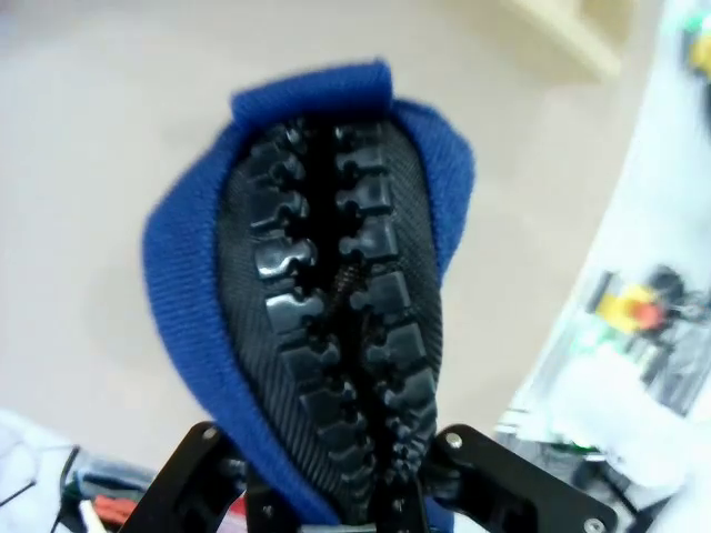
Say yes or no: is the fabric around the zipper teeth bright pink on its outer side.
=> No, the outer fabric is blue.
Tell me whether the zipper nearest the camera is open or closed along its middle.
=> The zipper is open along its middle, with its two rows of teeth apart.
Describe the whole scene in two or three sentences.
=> A gripper at the bottom of the view holds a blue fabric item with a chunky black zipper up close to the camera. Behind it is a blurry pale beige surface with a light wooden object near the top right. Assorted blurry items, some of them yellow, red and black, lie around the edges.
Between the black zipper at (x=339, y=334) and the point at (x=676, y=169), how much farther out is the latter? (in centimeters) Roughly is fine. Format: JSON
=> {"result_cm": 47}
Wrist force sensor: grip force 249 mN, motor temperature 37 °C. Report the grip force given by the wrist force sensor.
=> The grip force is 249 mN.
I want to know how far the point at (x=571, y=166) is from the camera. (in centimeters) Roughly is fine. Format: JSON
=> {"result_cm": 34}
i need the depth for the point at (x=174, y=314)
(in centimeters) Roughly is fine. Format: JSON
=> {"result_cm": 7}
